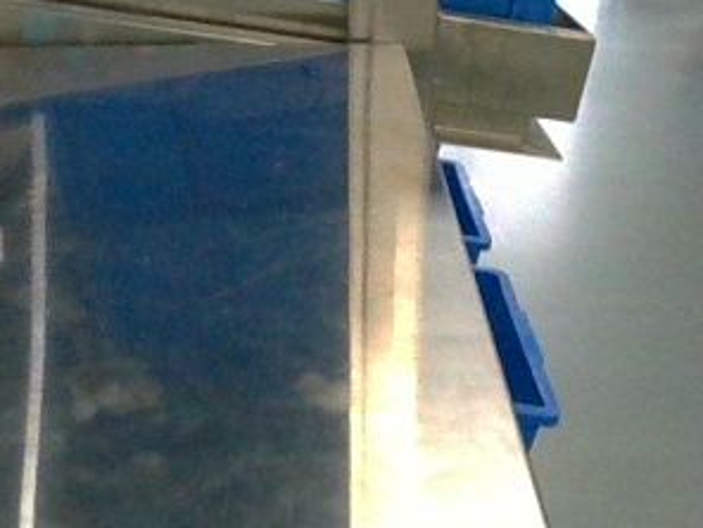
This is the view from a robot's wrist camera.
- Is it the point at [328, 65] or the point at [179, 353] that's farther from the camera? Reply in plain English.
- I'd go with the point at [328, 65].
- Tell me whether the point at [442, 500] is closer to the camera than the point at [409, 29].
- Yes.
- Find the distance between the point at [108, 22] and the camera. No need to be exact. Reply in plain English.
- Its depth is about 73 centimetres.
